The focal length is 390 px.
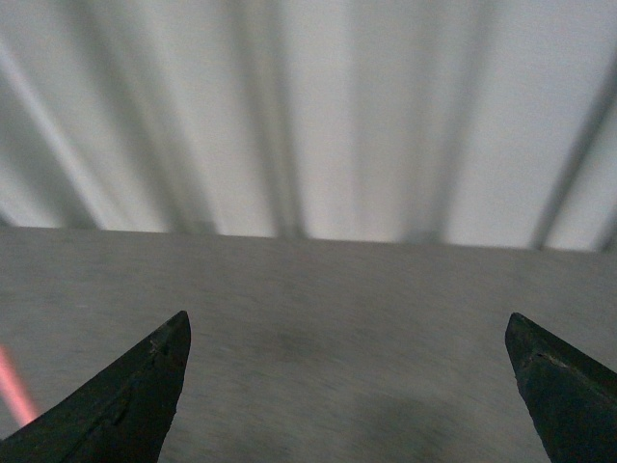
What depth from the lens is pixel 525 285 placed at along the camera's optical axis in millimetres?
461

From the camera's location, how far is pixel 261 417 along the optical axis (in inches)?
14.87

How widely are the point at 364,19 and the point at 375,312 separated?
30.5 cm

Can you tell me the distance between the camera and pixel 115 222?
1.920ft

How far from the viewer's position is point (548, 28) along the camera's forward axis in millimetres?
314

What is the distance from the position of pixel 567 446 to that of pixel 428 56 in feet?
1.220

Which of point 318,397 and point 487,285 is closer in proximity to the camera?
point 318,397

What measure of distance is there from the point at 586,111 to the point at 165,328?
428 millimetres

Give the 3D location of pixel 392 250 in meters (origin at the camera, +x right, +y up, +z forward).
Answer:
(0.114, -0.019, 0.524)

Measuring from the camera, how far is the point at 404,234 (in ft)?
1.804

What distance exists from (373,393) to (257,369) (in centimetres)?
12.5

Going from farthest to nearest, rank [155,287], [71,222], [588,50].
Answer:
[71,222] → [155,287] → [588,50]

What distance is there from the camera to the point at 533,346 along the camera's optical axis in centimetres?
8.7

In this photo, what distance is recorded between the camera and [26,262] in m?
0.572

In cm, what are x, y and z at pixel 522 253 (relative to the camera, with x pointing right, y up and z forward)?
(27.9, -2.2, 49.8)

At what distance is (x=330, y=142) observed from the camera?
1.394 feet

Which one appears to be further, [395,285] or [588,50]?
[395,285]

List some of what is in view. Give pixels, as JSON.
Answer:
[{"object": "chopstick", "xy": [14, 387]}]
